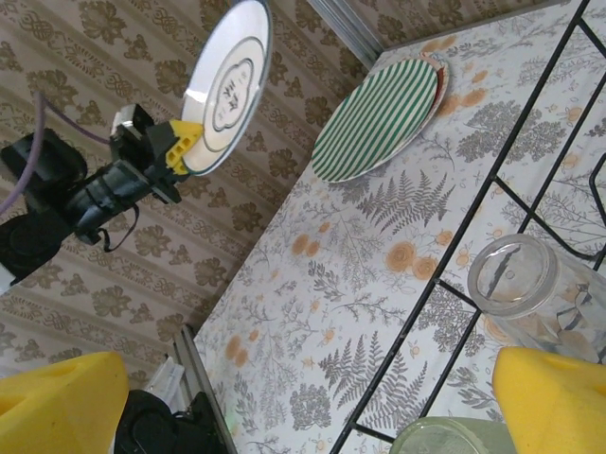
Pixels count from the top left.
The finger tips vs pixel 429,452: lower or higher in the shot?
higher
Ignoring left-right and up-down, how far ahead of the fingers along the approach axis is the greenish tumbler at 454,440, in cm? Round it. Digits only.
4
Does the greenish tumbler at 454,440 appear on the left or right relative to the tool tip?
right
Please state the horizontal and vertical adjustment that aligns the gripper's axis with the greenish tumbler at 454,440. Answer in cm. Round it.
right: 7 and down: 9
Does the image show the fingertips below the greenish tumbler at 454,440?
no
